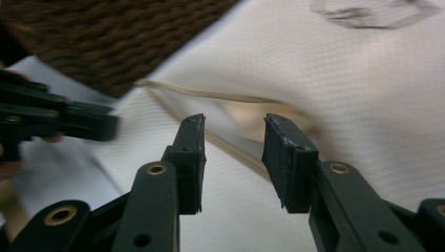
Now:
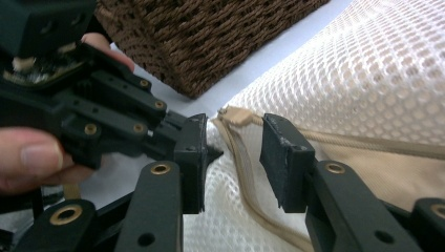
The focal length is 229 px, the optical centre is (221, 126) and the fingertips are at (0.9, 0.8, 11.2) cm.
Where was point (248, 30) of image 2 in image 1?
[158, 42]
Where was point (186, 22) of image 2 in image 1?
[105, 37]
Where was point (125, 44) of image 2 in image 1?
[48, 56]
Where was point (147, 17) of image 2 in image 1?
[70, 33]
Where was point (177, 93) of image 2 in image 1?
[103, 95]
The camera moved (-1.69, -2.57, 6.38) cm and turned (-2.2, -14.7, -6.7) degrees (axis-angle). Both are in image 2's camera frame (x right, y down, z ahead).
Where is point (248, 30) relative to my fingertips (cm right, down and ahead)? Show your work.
Match in image 1: (158, 42)
Lens distortion: small
Without the rotation = (158, 42) rotated by (2.2, 14.7, 6.7) degrees = (228, 31)
Parallax in x = 228 - 248 = -20 px
Pixels from centre = 228 - 221 = 7 px
Depth = (focal length × move right - pixels from centre × move ahead) / parallax = (229 × (-1.69) - 7 × 6.38) / (-20) = (-387.01 - 44.66) / (-20) = -431.67 / (-20) = 21.6 cm
Right of the camera = (x - centre x) × depth / focal length = (248 - 221) × 21.6 / 229 = 2.5 cm
Down from the camera = (y - centre y) × depth / focal length = (30 - 126) × 21.6 / 229 = -9.1 cm
Offset = (right, down, depth) - fingertips = (2.5, -9.1, 21.6) - (0.9, 0.8, 11.2) = (1.6, -9.9, 10.4) cm
Would closing now pinch that exact spot? no
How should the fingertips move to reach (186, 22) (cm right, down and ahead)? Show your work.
Match in image 1: (105, 37)
Lens distortion: small
Without the rotation = (105, 37) rotated by (2.2, 14.7, 6.7) degrees = (181, 26)
Parallax in x = 181 - 186 = -5 px, too small to triangulate
Estimated depth ≈ 18.1 cm
Right of the camera = (x - centre x) × depth / focal length = (186 - 221) × 18.1 / 229 = -2.8 cm
Down from the camera = (y - centre y) × depth / focal length = (22 - 126) × 18.1 / 229 = -8.2 cm
Offset = (right, down, depth) - fingertips = (-2.8, -8.2, 18.1) - (0.9, 0.8, 11.2) = (-3.7, -9.0, 6.9) cm
Would closing now pinch that exact spot? no
